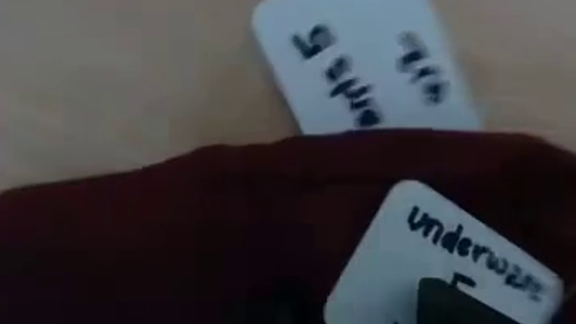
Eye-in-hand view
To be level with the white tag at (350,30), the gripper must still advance 2.3 centimeters.
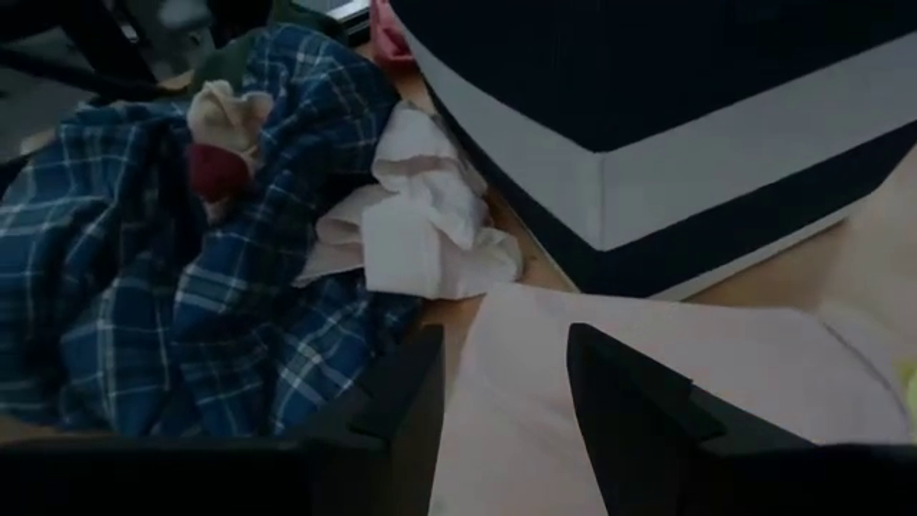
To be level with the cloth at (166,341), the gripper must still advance 13.5 centimeters.
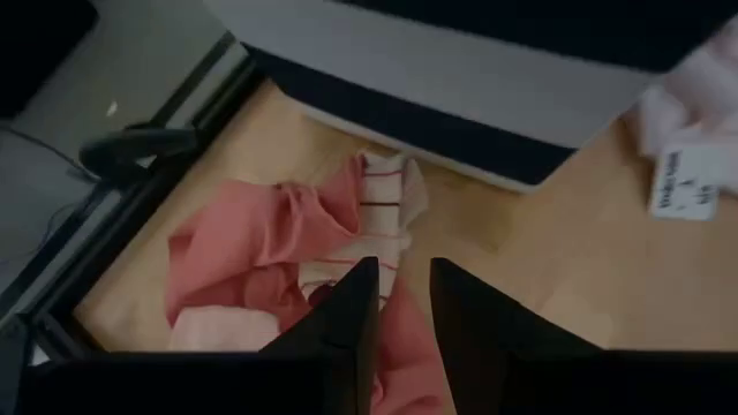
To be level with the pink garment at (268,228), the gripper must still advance 13.8 centimeters.
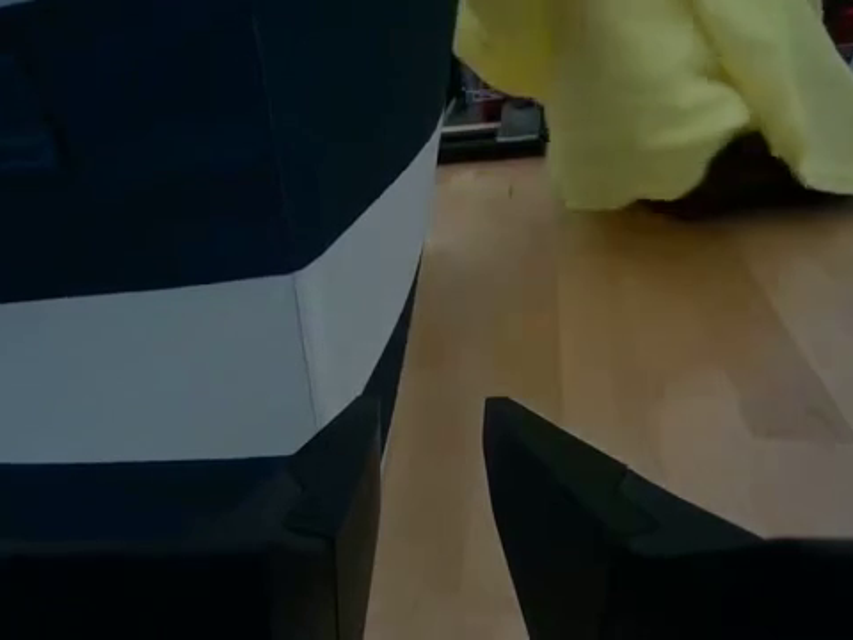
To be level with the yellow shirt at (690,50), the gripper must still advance 31.9 centimeters.
